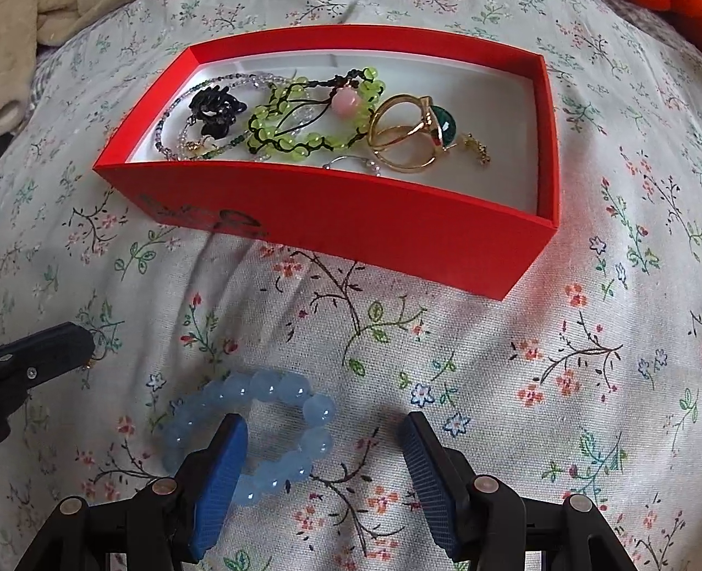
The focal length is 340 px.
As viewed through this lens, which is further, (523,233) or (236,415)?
(236,415)

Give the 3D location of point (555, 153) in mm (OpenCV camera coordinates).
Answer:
(60, -40, 81)

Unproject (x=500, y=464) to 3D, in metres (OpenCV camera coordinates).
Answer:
(0.057, 0.064, 0.104)

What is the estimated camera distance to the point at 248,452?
0.371 feet

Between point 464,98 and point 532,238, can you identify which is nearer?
point 532,238

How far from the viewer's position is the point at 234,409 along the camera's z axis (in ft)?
0.395

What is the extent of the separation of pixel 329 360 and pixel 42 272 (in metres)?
0.213

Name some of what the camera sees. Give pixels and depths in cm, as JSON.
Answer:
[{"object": "red box", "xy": [378, 233], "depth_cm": 10.9}]

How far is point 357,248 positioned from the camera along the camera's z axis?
127mm

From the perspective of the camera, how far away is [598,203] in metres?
0.136

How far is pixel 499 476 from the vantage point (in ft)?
0.337

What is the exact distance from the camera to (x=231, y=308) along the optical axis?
13.9cm

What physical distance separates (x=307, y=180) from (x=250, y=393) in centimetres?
7.8

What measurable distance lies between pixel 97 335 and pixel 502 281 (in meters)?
0.194

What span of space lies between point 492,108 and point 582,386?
114mm

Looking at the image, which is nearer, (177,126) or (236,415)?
(236,415)

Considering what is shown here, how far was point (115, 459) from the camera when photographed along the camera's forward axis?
0.119m

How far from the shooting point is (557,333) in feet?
0.385
